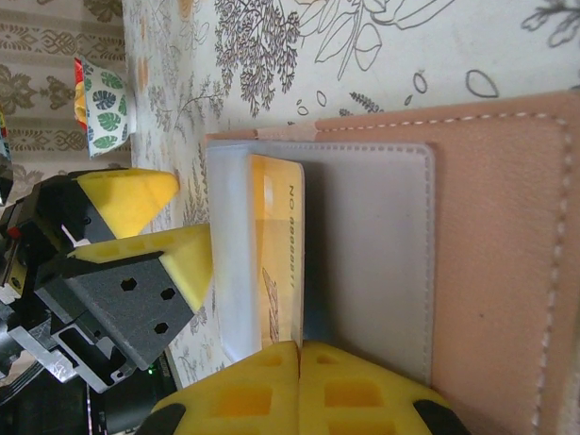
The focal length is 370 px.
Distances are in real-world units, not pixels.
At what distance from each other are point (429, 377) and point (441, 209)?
1.31 inches

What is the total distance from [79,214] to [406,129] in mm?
242

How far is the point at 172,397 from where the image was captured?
6.6 centimetres

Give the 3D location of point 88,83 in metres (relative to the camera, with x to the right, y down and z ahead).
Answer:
(-0.220, -0.146, 0.401)

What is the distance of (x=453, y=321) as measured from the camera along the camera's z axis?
0.210ft

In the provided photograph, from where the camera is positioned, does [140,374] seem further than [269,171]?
Yes

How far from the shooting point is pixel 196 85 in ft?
0.684

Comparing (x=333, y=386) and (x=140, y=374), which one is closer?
(x=333, y=386)

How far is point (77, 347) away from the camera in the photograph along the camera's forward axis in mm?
159

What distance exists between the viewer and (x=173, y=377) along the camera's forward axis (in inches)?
15.51

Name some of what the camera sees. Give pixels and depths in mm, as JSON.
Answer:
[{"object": "card holder", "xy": [480, 258], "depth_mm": 58}]

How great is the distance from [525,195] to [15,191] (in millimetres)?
681

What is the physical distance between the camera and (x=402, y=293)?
74 mm

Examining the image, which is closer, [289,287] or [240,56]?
[289,287]

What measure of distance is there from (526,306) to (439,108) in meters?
0.034

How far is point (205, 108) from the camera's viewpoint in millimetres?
197

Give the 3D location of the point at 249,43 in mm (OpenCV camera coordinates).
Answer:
(-15, -65, 139)

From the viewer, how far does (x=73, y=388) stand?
36.2cm
